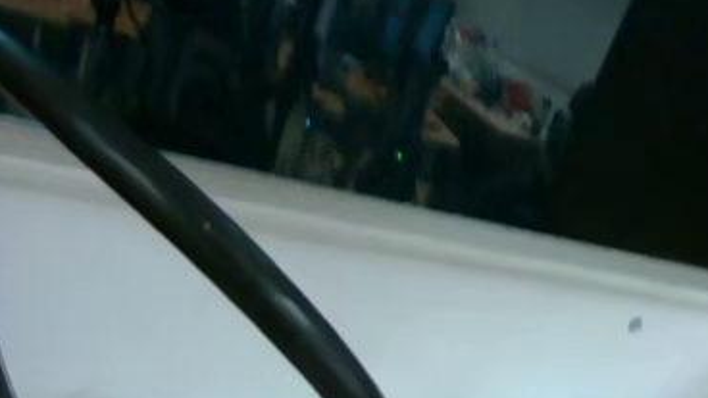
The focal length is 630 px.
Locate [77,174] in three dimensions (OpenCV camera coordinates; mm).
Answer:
(-197, -17, 466)

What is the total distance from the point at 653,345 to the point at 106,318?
568 millimetres

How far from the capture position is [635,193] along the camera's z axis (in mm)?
663

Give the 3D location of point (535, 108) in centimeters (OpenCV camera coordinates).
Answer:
(17.9, -8.8, 60.8)

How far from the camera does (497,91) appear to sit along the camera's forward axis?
59.5 cm

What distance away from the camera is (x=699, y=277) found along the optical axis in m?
0.702

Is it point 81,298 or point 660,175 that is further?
point 660,175

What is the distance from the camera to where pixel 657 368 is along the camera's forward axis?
0.696 metres

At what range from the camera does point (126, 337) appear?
0.522 metres

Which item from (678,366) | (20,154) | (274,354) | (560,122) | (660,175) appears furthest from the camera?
(678,366)

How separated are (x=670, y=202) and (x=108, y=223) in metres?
0.572

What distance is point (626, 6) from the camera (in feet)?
1.892

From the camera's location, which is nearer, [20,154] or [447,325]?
[20,154]

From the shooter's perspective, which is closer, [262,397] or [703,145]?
[262,397]

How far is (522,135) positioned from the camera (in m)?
0.617

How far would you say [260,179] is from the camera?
1.797ft

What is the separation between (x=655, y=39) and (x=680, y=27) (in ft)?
0.088

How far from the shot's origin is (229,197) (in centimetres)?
51.4

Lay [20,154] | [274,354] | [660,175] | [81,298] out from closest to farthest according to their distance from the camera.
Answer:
[20,154], [81,298], [274,354], [660,175]

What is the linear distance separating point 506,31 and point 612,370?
1.294 ft

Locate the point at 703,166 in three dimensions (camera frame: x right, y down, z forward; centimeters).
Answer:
(38.5, -3.7, 66.3)

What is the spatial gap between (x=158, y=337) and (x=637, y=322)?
493mm

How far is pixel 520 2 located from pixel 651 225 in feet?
0.996
